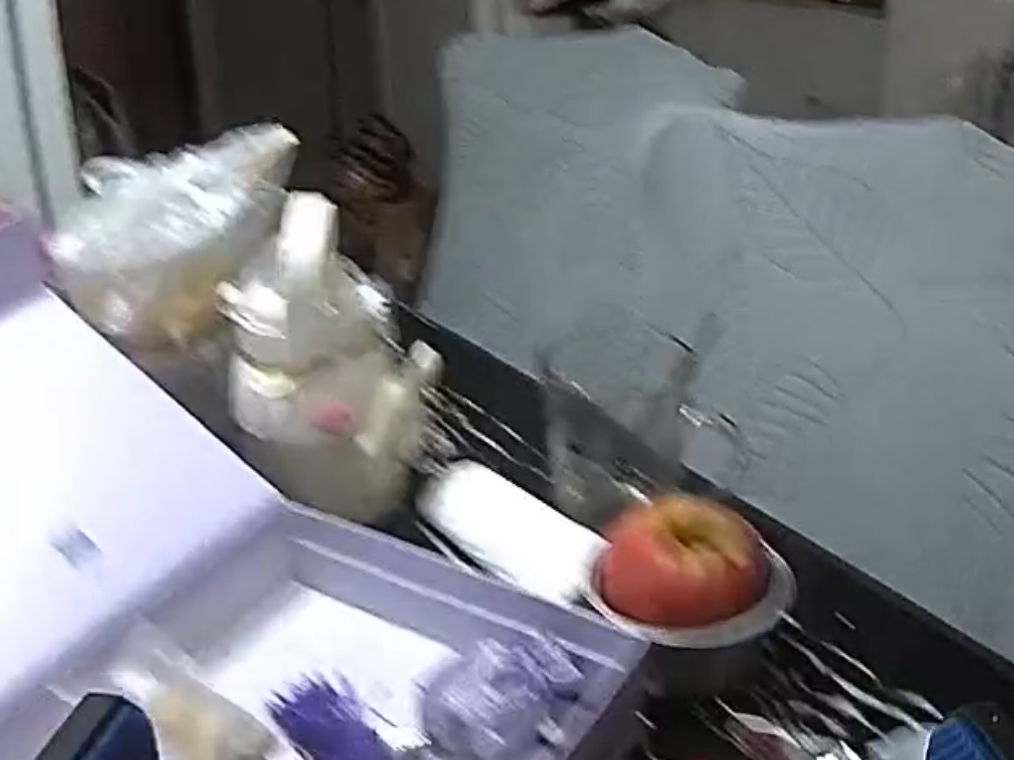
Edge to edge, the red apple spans 0.077 m.
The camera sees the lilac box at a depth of 0.460 m.
